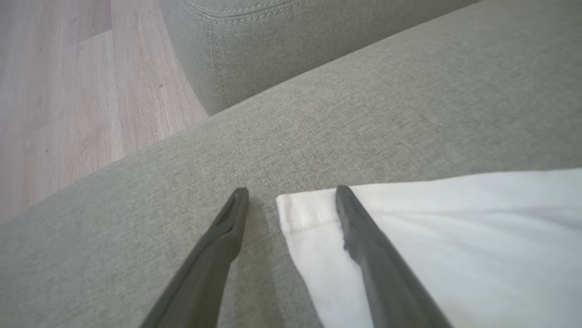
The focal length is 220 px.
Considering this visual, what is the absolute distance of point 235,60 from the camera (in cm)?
21.1

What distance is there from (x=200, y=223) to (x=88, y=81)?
0.80 m

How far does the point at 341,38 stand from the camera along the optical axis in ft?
0.72

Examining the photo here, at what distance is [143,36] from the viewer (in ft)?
2.20

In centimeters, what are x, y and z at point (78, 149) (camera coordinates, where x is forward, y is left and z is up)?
(54.8, 54.1, 1.8)

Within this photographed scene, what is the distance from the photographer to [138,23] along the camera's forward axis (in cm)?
69.8

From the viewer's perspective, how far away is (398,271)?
0.204ft

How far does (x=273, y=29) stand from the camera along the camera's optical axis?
0.20m

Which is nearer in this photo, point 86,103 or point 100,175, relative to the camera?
point 100,175

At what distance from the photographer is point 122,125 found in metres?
0.56

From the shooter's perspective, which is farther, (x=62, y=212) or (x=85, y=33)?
(x=85, y=33)

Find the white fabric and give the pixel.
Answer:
(409,228)

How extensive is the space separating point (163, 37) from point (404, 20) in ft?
2.29

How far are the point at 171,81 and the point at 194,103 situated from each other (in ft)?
0.37

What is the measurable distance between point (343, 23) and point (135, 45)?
72.2 cm

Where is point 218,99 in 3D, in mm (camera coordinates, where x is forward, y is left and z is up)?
(253, 82, 65)

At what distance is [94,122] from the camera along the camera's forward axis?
1.877 feet
